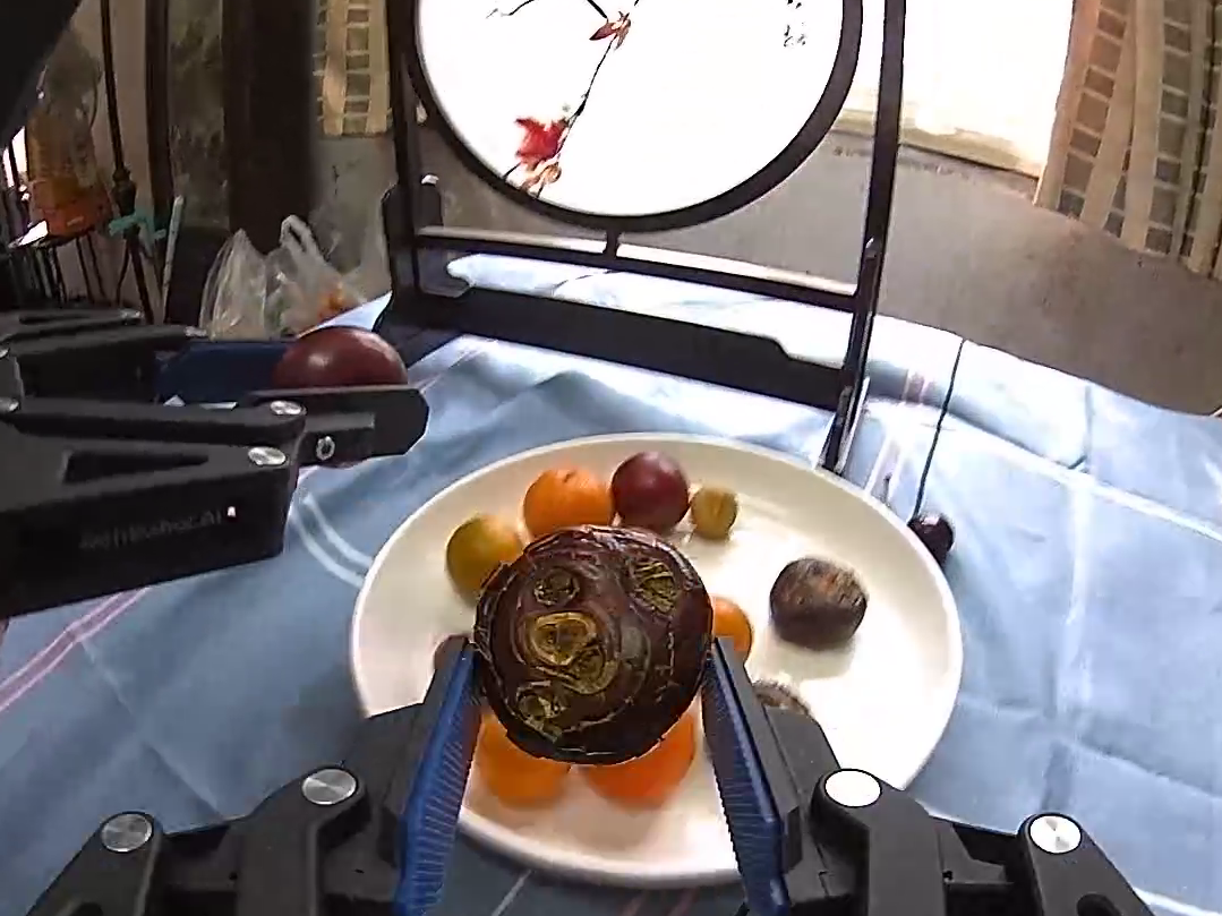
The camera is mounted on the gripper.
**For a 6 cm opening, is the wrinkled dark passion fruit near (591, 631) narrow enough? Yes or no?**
Yes

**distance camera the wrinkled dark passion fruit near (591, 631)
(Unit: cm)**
Around 11.0 cm

